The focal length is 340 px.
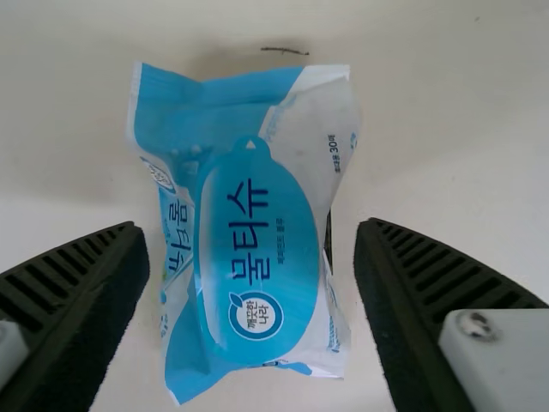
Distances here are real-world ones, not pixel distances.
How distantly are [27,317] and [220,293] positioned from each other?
0.052 m

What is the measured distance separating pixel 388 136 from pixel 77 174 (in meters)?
0.147

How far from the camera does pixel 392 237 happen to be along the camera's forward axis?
0.355ft

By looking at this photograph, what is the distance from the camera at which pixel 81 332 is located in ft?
0.246

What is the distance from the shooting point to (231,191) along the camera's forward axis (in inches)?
4.21

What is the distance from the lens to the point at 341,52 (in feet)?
0.506

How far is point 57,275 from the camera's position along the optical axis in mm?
87

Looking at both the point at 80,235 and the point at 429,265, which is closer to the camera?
the point at 429,265

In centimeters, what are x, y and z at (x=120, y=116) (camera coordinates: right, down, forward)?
(-6.9, -3.8, 14.9)

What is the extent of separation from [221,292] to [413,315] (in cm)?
5.9

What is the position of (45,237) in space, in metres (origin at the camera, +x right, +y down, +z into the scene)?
(-0.107, 0.017, 0.155)

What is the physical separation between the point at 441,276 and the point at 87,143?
149mm

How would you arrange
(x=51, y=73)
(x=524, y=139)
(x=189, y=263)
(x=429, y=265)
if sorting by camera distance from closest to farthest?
(x=429, y=265)
(x=189, y=263)
(x=51, y=73)
(x=524, y=139)

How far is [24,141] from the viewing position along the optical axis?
0.146 meters

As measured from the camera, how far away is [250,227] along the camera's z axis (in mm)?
107

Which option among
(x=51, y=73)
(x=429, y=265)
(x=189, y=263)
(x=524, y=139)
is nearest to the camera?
(x=429, y=265)

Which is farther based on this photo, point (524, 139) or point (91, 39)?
point (524, 139)

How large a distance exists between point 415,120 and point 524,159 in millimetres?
65

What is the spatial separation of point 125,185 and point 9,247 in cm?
6.1

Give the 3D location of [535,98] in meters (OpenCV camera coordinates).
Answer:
(0.133, -0.052, 0.168)

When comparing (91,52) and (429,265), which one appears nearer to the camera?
(429,265)

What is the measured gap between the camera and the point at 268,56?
151 mm

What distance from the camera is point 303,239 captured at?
10.9 cm
